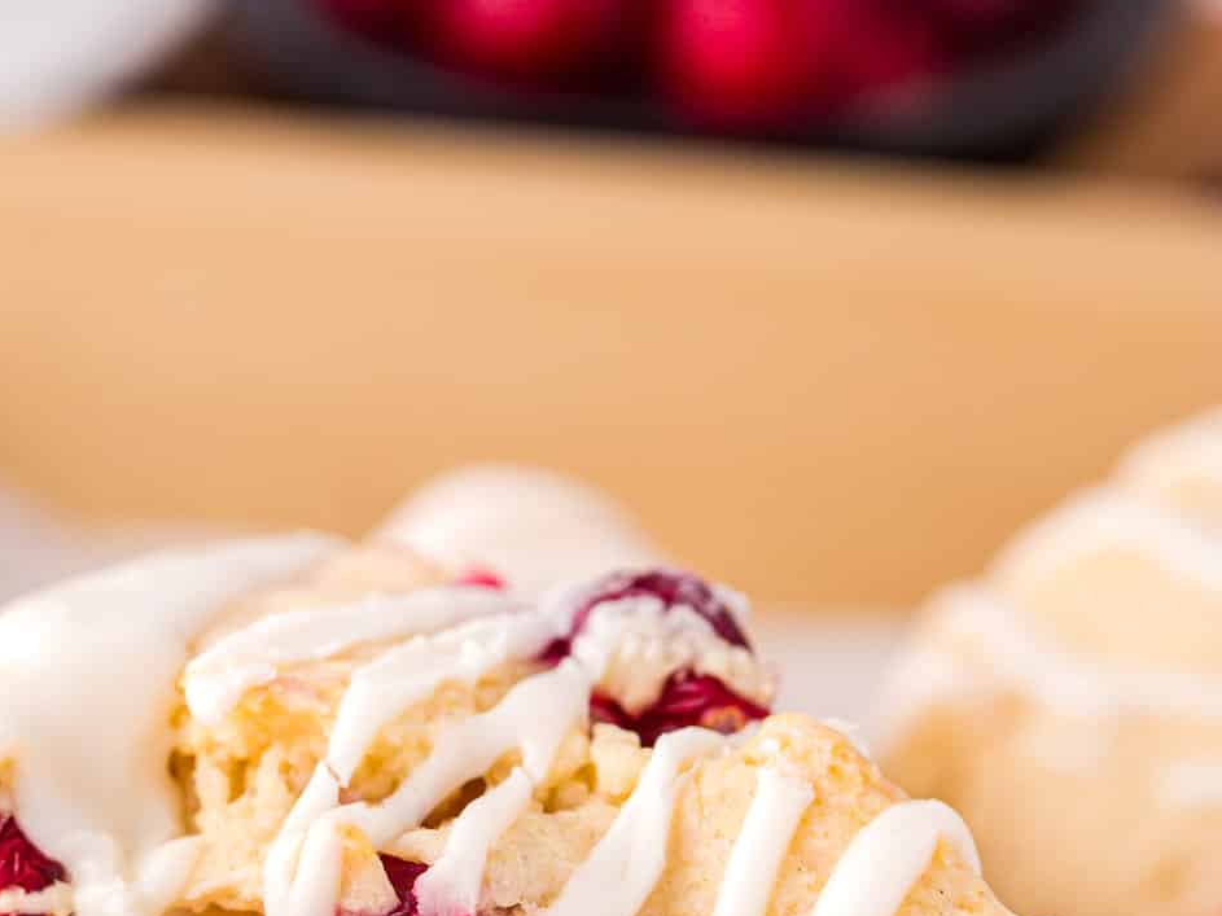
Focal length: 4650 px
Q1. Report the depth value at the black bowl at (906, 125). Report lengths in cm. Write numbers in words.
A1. Forty-nine centimetres.

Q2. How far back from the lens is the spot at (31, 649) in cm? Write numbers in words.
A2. Twenty-seven centimetres.

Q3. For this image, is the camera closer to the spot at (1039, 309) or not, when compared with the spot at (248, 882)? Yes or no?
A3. No.

